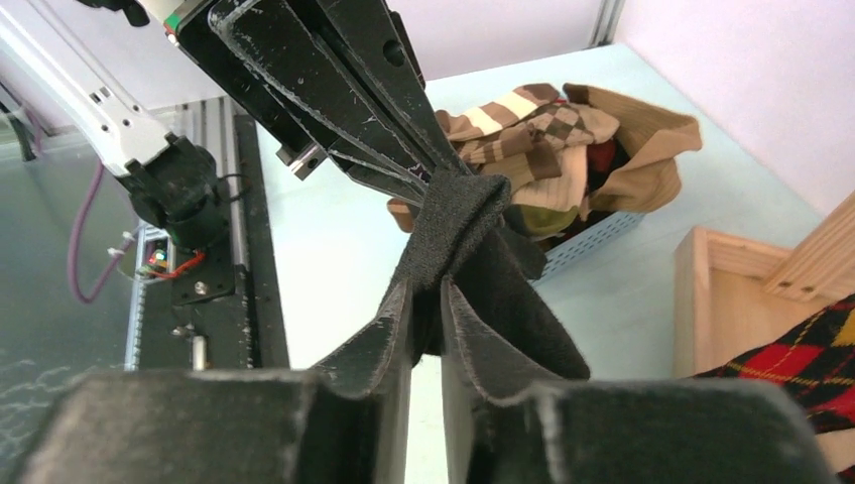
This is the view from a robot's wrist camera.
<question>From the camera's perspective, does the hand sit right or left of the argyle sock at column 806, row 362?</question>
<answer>left</answer>
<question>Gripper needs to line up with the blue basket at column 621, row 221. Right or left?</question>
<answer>right</answer>
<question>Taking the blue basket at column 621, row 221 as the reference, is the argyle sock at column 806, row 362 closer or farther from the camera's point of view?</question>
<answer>closer</answer>
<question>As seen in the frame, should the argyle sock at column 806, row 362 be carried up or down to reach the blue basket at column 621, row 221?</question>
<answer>up</answer>
